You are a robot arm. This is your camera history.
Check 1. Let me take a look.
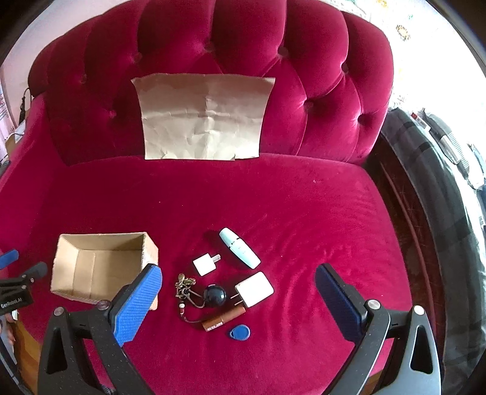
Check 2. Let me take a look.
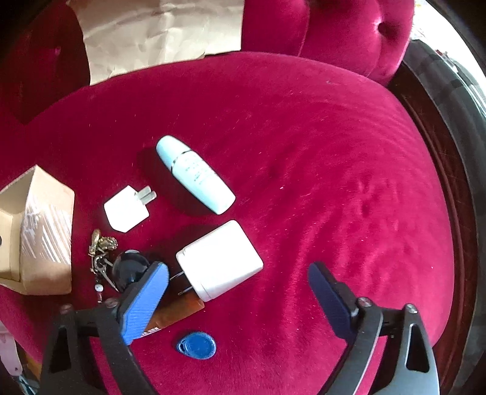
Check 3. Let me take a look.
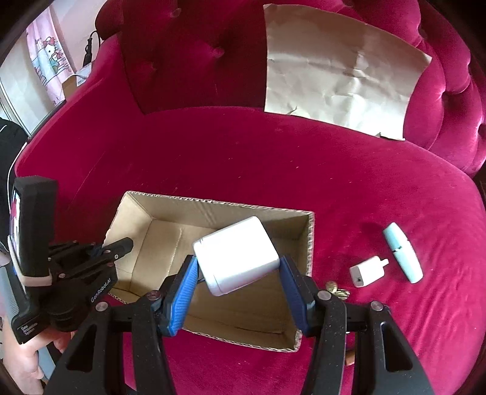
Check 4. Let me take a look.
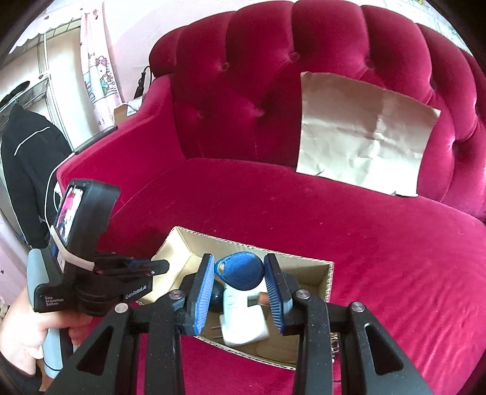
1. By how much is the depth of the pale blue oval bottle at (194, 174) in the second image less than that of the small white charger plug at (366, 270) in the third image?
2.3 cm
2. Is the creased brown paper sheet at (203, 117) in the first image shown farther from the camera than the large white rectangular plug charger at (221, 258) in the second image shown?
yes
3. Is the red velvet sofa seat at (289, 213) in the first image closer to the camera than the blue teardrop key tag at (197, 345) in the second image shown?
no
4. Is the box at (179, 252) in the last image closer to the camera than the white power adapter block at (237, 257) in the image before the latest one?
no
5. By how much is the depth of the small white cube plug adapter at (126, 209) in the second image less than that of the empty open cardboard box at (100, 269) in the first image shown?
14.5 cm
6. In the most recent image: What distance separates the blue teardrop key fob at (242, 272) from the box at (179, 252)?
approx. 18.4 cm
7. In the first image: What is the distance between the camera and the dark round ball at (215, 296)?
approx. 26.2 cm
